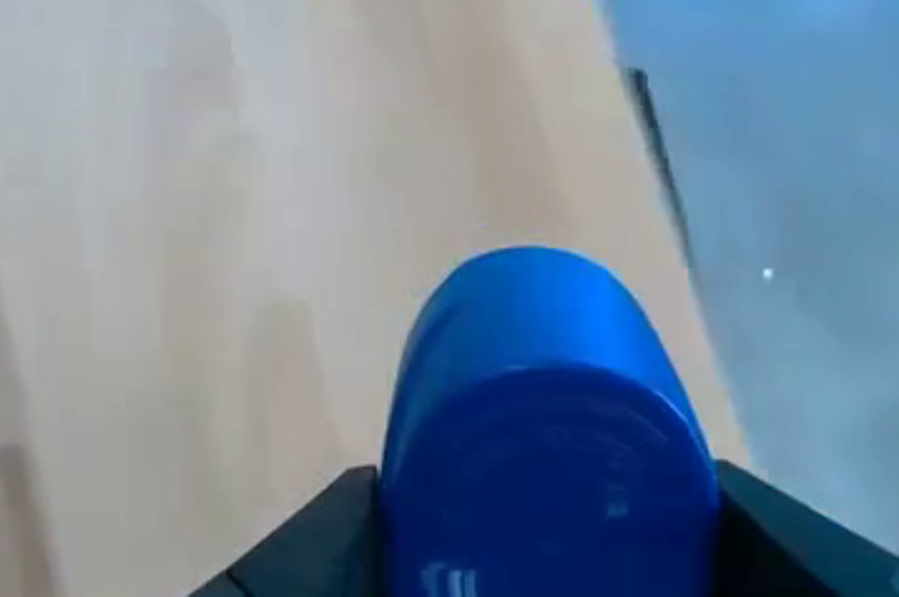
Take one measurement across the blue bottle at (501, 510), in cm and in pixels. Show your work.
Physical size: about 3.6 cm
Opposite edges: (382, 510), (714, 510)
Size in pixels = 714 - 382 = 332 px
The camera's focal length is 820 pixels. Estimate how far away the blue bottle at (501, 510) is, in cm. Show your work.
Distance = focal length * physical size / size in pixels = 820 * 3.6 / 332 = 8.9 cm
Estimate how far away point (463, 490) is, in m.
0.088
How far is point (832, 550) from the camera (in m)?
0.078
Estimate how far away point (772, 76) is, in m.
1.371
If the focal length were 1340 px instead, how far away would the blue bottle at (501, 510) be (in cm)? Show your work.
Distance = focal length * physical size / size in pixels = 1340 * 3.6 / 332 = 14.5 cm
